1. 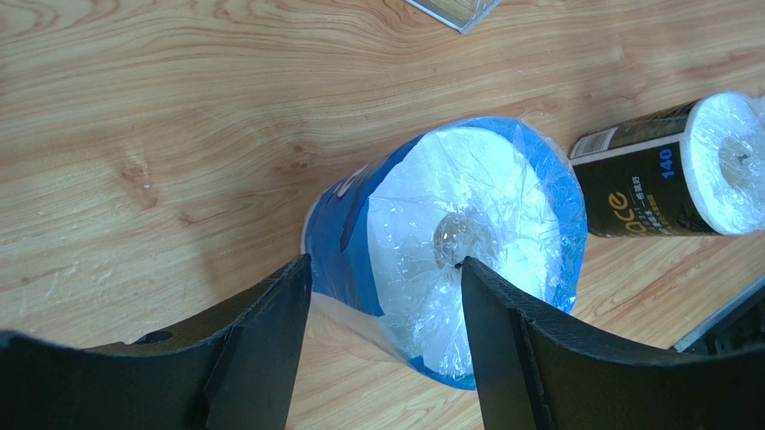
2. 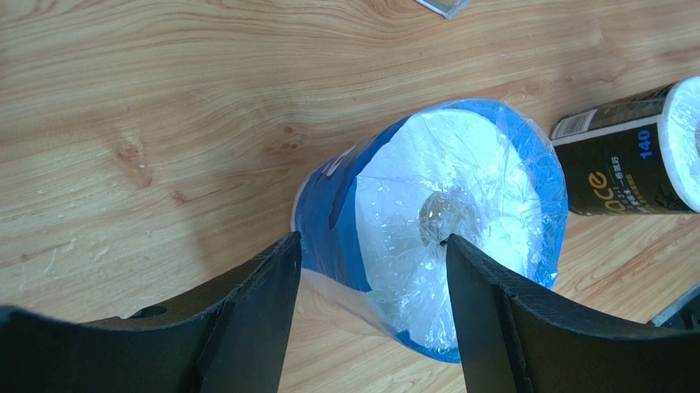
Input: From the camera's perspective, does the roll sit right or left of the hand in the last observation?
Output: right
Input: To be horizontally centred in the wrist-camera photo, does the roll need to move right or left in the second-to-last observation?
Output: left
